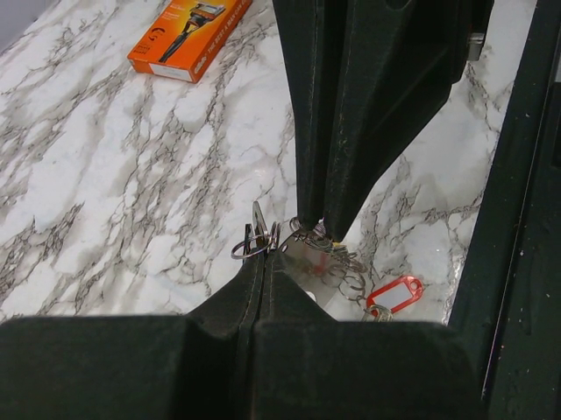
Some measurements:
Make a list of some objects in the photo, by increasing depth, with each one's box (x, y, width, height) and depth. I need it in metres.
1. red key tag: [366, 276, 57, 37], 0.284 m
2. orange razor box: [128, 0, 124, 83], 0.445 m

